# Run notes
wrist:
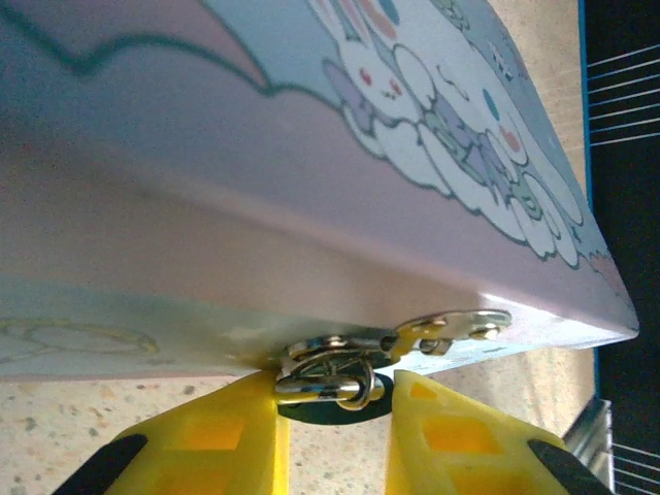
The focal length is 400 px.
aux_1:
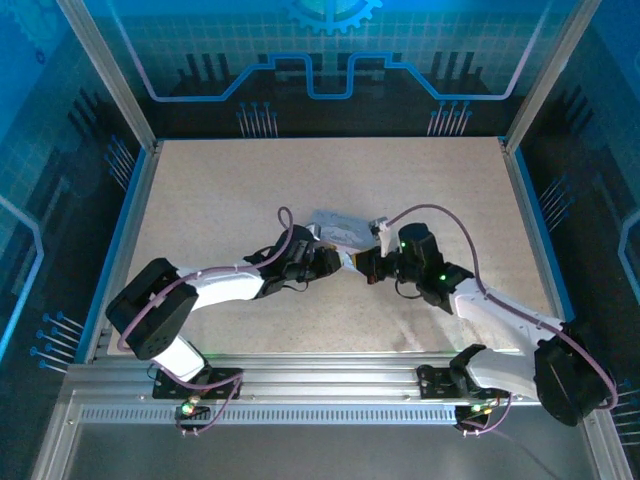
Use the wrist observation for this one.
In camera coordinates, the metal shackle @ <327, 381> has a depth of seventy-five millimetres.
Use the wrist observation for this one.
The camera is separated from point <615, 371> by five hundred sixty-one millimetres.
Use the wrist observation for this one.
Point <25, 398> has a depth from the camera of one hundred ten millimetres.
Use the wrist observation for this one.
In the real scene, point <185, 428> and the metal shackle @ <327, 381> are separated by twenty-six millimetres, point to point.
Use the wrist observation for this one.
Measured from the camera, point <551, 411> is four hundred nine millimetres away.
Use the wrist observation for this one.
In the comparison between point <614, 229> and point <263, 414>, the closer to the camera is point <263, 414>.
